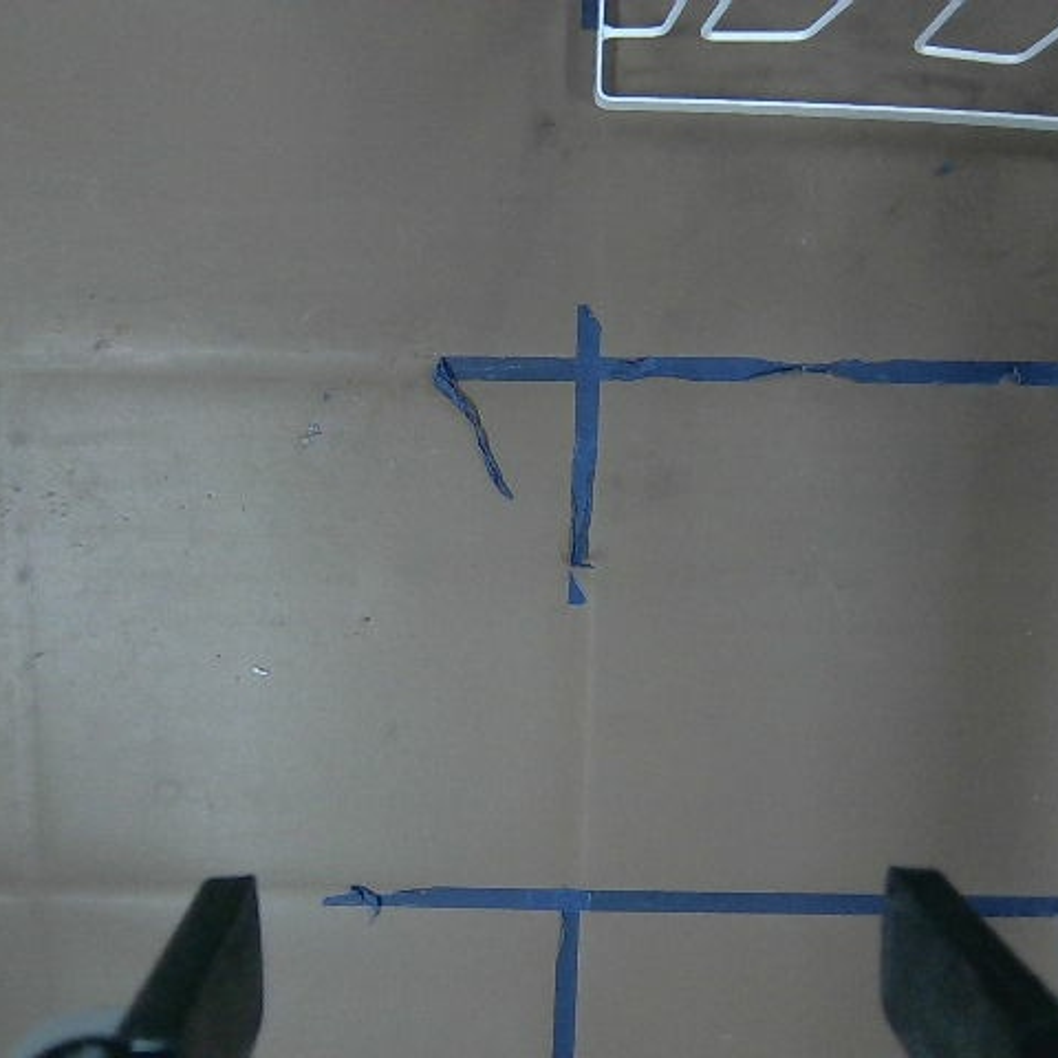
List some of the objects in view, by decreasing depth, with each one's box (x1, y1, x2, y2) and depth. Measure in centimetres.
blue tape: [551, 910, 582, 1058], 47.5 cm
blue tape: [434, 359, 514, 498], 43.5 cm
blue tape: [569, 304, 602, 569], 43.1 cm

